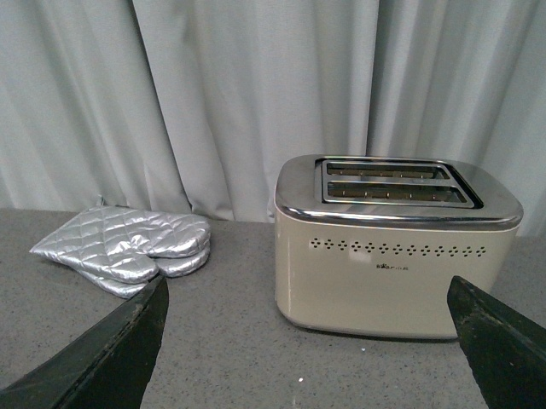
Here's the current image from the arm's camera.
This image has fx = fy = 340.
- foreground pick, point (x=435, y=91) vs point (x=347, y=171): point (x=347, y=171)
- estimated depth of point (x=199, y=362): 15.1 in
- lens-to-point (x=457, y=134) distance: 20.9 in
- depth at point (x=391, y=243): 12.9 in
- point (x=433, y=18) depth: 18.5 in
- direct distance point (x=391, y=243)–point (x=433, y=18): 13.8 in
